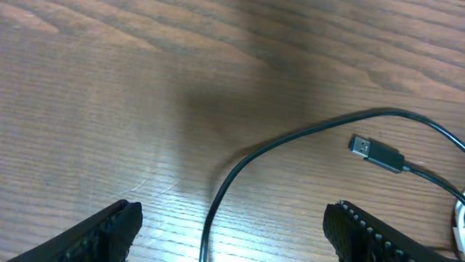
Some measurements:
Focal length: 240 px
(1) Edge to edge, how wide is the black USB plug, in cm?
Solution: 1.6 cm
(2) Next: overall length of the black USB plug. Give it in cm.
Solution: 4.3 cm
(3) Depth reading at the black USB plug, in cm?
Solution: 17.6 cm
